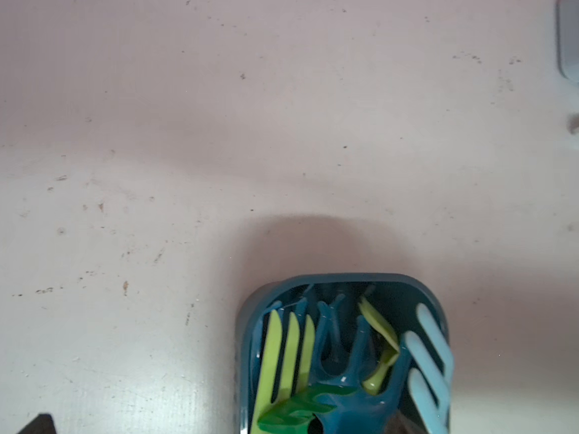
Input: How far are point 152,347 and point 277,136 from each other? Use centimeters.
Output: It's about 20 centimeters.
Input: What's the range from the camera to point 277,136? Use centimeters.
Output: 31 centimeters from the camera.
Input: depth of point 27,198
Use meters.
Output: 0.22 meters from the camera.
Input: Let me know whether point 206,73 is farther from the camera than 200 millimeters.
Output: yes
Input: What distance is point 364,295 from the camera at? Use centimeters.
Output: Estimated at 30 centimeters.
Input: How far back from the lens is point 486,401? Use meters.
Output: Point 486,401 sits about 0.38 meters away.
